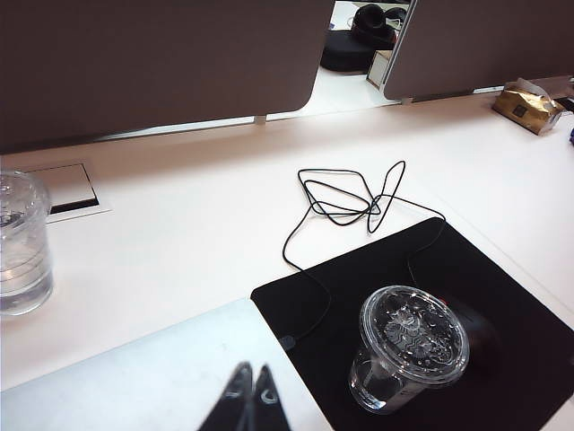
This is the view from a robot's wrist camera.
State the lateral offset of the cup at pixel (413, 350) with respect to the gripper tips.
Estimate: 0.107 m right.
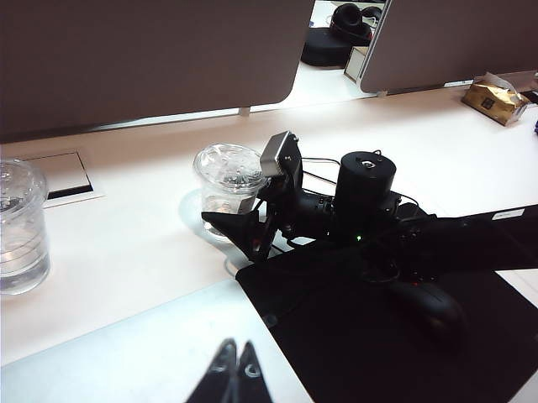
State the lateral offset of the cup at pixel (25, 264) with respect to the gripper tips.
Estimate: 0.245 m left.
